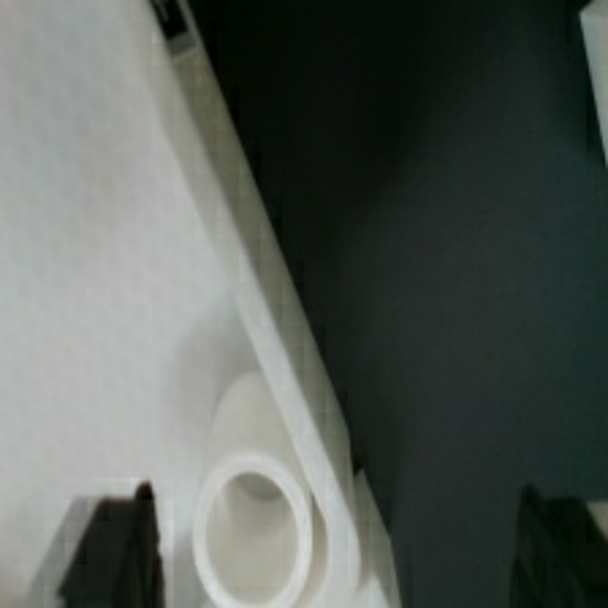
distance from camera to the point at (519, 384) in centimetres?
14.4 centimeters

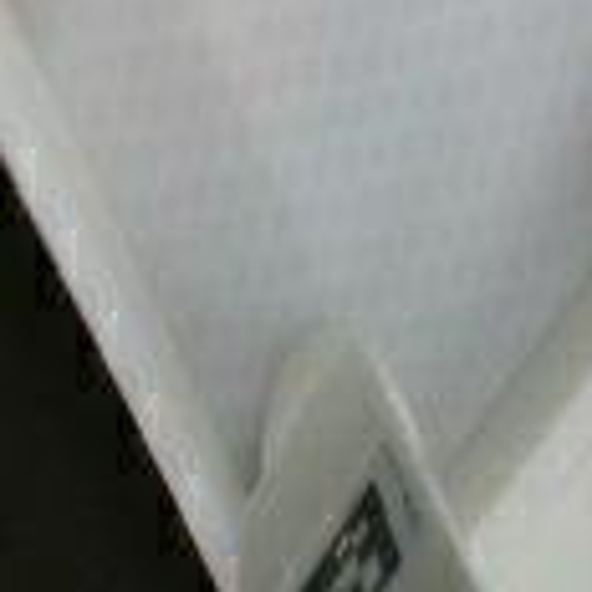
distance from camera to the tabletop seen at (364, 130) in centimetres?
18.0 centimeters

